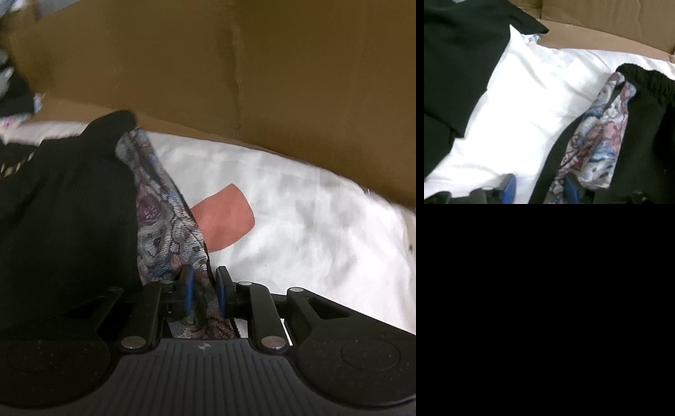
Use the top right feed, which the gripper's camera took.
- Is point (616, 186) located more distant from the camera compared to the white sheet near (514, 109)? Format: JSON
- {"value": false}
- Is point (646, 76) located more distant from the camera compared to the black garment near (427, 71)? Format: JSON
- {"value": true}
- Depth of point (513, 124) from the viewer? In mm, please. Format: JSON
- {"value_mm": 190}
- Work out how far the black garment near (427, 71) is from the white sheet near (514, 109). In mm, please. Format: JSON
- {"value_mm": 94}
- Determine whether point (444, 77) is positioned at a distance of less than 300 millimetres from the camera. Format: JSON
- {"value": true}
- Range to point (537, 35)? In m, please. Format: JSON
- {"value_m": 0.345}
